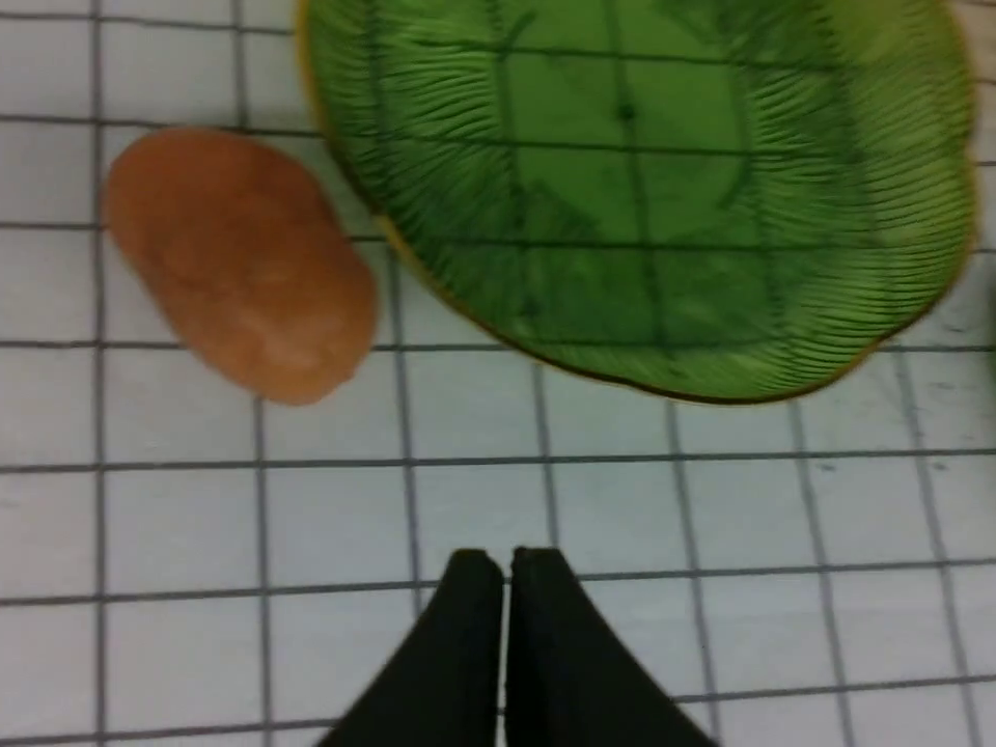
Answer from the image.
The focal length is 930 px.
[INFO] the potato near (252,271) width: 5.8 cm.
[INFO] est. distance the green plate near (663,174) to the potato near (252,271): 17.7 cm.
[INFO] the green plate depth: 36.7 cm.
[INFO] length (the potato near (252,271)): 9.3 cm.
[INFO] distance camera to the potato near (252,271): 26.5 cm.
